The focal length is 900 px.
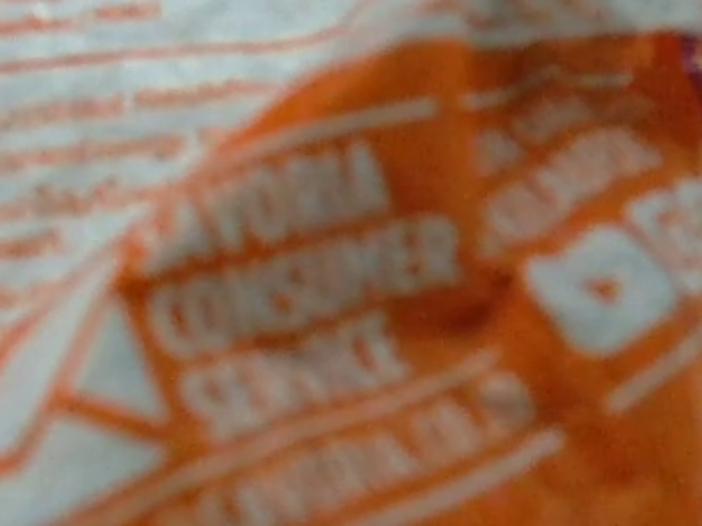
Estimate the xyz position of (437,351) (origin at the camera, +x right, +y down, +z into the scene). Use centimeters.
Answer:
(0.6, 0.6, 6.2)

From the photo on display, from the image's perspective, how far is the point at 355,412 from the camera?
0.06 m

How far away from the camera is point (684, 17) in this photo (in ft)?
0.24

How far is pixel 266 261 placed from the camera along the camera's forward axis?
0.209 ft

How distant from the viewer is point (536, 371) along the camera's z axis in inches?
2.39

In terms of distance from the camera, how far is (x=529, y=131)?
0.07 m

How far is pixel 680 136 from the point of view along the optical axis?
0.230ft

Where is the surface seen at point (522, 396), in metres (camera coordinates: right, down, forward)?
(0.012, 0.009, 0.060)

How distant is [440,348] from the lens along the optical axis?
6.2 centimetres

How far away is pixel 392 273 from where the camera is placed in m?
0.06

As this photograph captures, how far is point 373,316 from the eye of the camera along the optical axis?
0.06m
